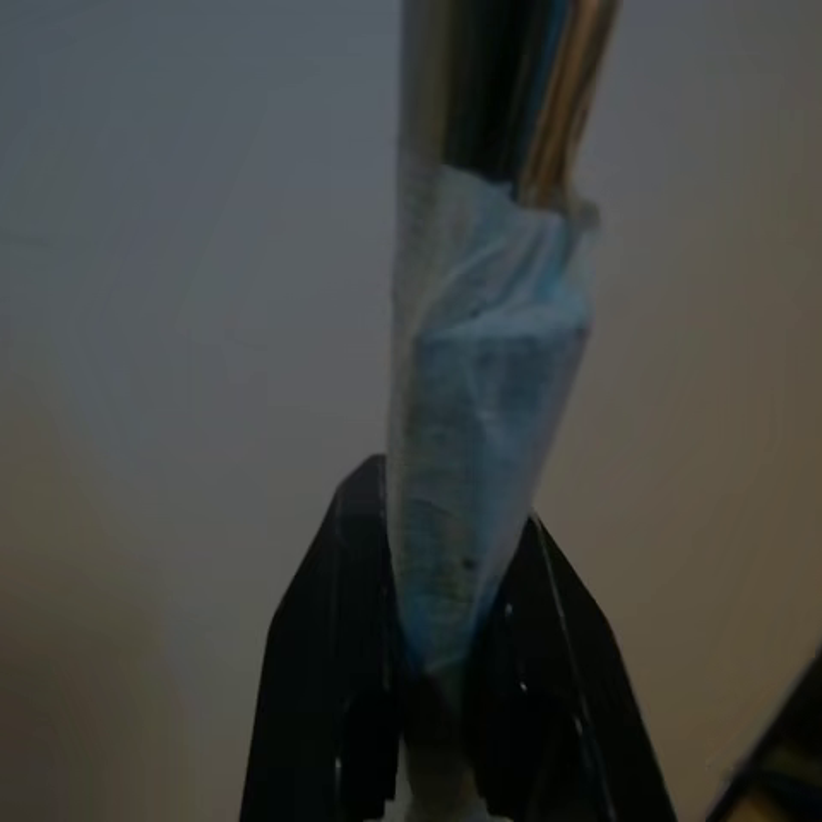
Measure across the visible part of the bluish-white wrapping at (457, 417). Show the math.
Actual size ≈ 1.4 cm
Edges: (389, 415), (557, 421)
Size in pixels = √((557 - 389)² + (421 - 415)²) = 168 px
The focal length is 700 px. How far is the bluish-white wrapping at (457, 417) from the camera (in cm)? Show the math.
Distance from the camera = focal length × actual size / size in pixels = 700 × 1.4 / 168 = 5.8 cm
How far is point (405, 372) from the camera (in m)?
0.059
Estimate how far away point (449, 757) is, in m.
0.075
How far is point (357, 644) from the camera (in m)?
0.066
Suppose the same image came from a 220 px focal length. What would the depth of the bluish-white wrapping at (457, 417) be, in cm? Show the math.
Distance from the camera = focal length × actual size / size in pixels = 220 × 1.4 / 168 = 1.8 cm
